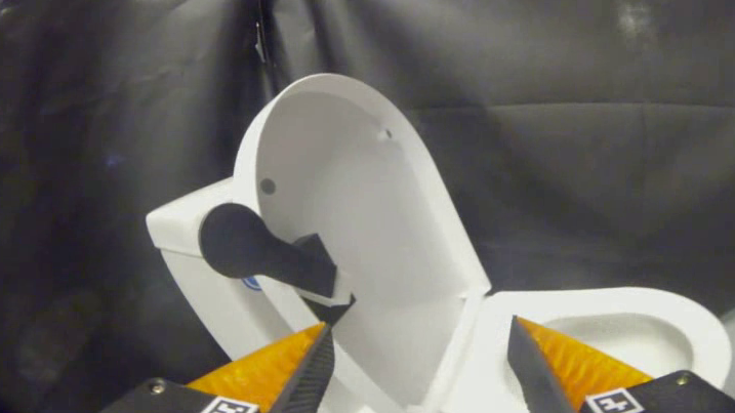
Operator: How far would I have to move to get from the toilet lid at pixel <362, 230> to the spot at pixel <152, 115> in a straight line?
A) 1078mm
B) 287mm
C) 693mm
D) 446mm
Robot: D
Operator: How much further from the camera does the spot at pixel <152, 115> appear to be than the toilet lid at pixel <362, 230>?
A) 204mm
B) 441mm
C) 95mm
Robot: C
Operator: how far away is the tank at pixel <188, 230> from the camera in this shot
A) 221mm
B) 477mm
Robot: A
